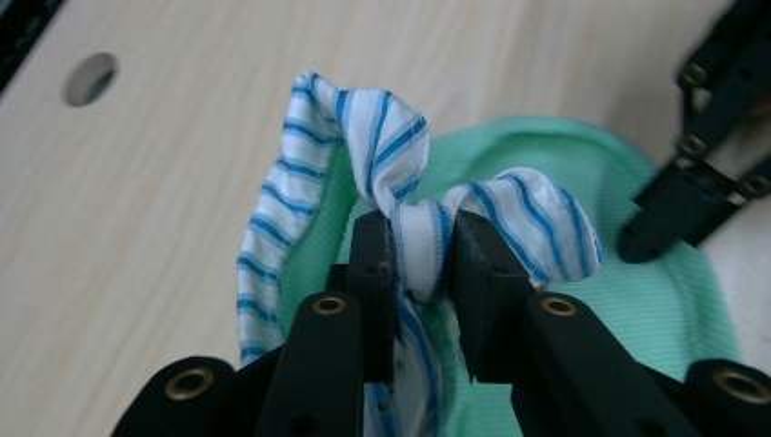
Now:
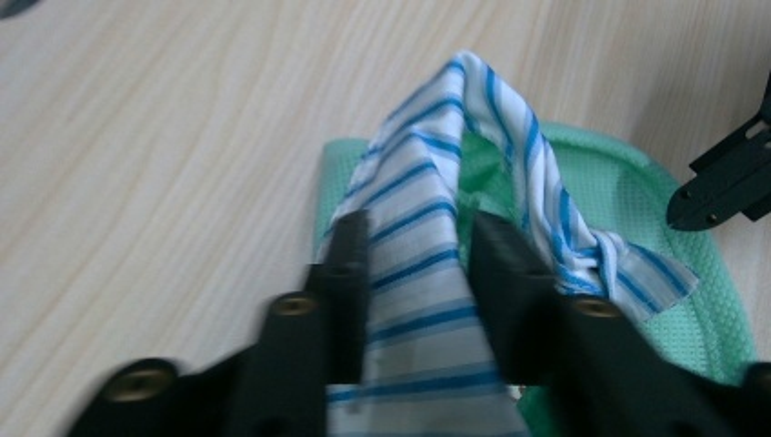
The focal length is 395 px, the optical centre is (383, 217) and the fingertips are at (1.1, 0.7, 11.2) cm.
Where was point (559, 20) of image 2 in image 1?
[530, 18]
